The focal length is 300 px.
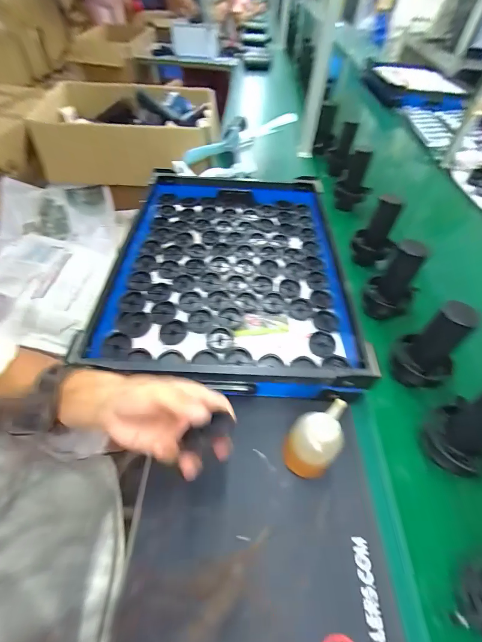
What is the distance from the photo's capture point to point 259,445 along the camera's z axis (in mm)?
442

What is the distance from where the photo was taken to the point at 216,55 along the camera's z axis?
2.176 m

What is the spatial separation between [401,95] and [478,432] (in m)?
2.069

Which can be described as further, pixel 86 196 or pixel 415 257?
pixel 86 196

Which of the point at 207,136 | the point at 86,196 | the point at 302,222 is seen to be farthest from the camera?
the point at 86,196

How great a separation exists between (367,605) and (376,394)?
34.4 centimetres

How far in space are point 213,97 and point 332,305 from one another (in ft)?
3.299

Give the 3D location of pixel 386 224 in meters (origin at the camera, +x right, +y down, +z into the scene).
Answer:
(0.336, -0.222, 0.692)

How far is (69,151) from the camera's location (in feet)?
3.242

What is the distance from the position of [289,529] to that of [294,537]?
1.0 centimetres

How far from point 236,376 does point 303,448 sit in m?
0.134

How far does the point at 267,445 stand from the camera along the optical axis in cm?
44.2

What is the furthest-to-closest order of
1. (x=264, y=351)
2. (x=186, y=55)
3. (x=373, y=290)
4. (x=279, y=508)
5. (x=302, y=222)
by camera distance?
(x=186, y=55) → (x=302, y=222) → (x=373, y=290) → (x=264, y=351) → (x=279, y=508)

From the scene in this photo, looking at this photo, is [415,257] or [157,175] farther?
[157,175]

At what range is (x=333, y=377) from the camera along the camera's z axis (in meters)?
0.433

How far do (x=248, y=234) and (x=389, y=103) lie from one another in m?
1.634

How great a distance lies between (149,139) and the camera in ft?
3.240

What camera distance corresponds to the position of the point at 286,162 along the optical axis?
118.8 cm

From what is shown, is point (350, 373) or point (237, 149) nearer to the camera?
point (350, 373)

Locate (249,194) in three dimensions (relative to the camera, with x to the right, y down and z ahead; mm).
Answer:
(24, -361, 856)

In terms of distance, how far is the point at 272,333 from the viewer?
0.558 m

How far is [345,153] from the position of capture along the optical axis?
40.68 inches

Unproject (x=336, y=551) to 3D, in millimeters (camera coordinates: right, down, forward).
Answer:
(119, 287, 375)
